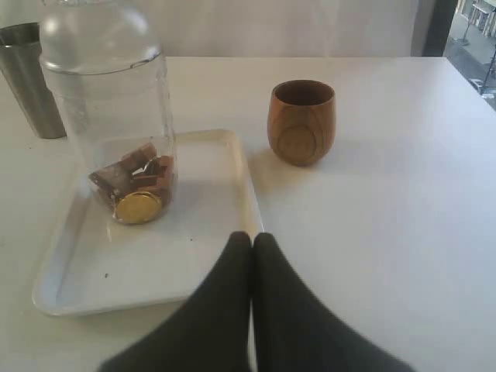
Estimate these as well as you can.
If the gold disc near (140,207) were laid flat and centered on top of the wooden cup near (302,111), would it overhang the edges? -> No
Measuring x from the photo's centre, increasing to the left, is the white tray near (104,265)'s horizontal error positive or negative? -> Positive
Would shoving the gold disc near (140,207) leftward bring it closer to the middle of the picture? -> No
Which would use up more space in a suitcase: the gold disc near (140,207) or the wooden cup near (302,111)? -> The wooden cup
Does the part of the white tray near (104,265) fall inside the left half of the frame? -> Yes
